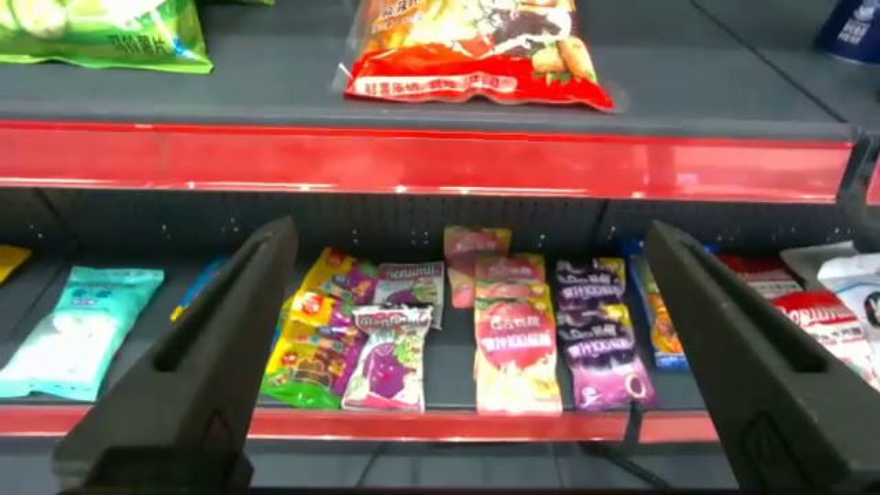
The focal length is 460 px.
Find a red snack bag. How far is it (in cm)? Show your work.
Position in the image: (473, 62)
Edge pixels: (357, 45), (590, 55)
Size in pixels = sqrt((590 - 357)**2 + (55 - 45)**2) = 233 px
True size ~ 15.3 cm
Distance = focal length * true size / size in pixels = 460 * 15.3 / 233 = 30.2 cm
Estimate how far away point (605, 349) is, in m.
0.634
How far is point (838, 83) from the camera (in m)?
0.350
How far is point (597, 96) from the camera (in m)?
0.295
